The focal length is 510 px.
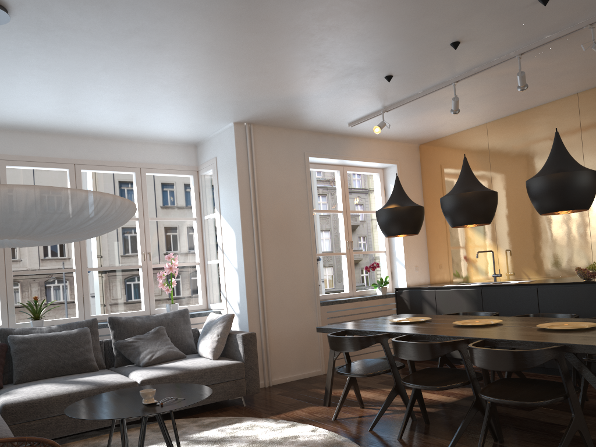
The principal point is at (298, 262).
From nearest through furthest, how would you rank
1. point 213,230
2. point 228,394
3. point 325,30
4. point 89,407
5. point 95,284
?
point 89,407
point 325,30
point 228,394
point 95,284
point 213,230

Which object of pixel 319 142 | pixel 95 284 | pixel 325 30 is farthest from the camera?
pixel 95 284

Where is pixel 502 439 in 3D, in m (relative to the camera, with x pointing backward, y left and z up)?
(-3.22, -1.28, -1.11)

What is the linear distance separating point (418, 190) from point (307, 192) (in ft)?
6.14

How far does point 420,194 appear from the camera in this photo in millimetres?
6977

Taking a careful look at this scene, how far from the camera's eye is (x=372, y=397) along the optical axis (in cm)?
460

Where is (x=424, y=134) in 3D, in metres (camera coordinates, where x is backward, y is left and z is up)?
(-6.49, -1.59, 1.61)

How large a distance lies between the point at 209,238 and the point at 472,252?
26.2m

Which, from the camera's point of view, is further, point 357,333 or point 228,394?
point 228,394

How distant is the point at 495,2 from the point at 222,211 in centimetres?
339

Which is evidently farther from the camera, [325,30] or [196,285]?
[196,285]

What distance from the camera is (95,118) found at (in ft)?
16.2

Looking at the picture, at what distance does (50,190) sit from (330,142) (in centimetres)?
417

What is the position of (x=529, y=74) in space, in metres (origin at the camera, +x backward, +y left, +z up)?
(-4.65, -2.09, 1.69)

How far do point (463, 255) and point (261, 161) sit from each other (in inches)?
112

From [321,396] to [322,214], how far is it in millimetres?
56244

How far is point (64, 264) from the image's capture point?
5406 centimetres

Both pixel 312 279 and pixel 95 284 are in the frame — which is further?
pixel 95 284

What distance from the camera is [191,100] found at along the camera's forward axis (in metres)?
4.64

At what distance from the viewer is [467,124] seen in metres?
6.15

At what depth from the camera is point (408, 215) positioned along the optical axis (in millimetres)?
4207

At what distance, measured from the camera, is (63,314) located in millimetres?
53533

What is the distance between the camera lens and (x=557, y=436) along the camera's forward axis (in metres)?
3.27
